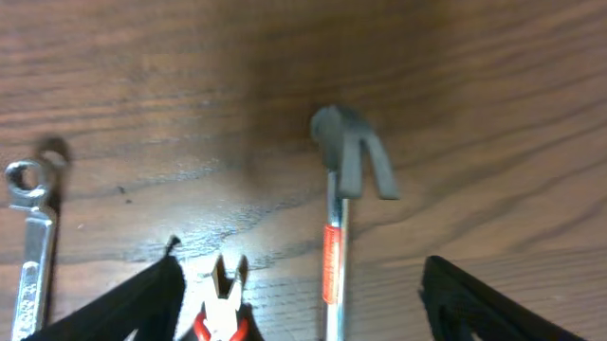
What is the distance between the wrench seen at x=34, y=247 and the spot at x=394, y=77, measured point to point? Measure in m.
Around 0.183m
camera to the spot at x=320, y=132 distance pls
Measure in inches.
Around 5.3in
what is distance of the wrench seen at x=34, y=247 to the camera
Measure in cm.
Around 14.1cm
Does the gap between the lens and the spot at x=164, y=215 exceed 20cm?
No
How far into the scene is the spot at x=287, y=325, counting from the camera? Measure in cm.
Around 15.3cm
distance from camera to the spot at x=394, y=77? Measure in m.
Around 0.139m
